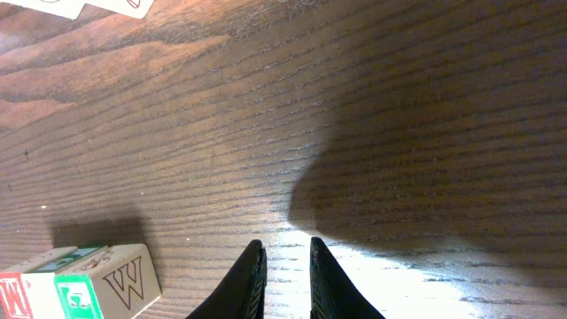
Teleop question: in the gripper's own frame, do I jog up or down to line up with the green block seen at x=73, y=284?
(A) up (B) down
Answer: B
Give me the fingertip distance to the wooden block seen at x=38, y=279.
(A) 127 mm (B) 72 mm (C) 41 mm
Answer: A
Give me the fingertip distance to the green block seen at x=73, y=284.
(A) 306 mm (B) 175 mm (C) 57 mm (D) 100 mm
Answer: D
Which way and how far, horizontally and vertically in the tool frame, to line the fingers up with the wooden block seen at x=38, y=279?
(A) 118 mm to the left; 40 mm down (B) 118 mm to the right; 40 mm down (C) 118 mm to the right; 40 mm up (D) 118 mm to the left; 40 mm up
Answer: A
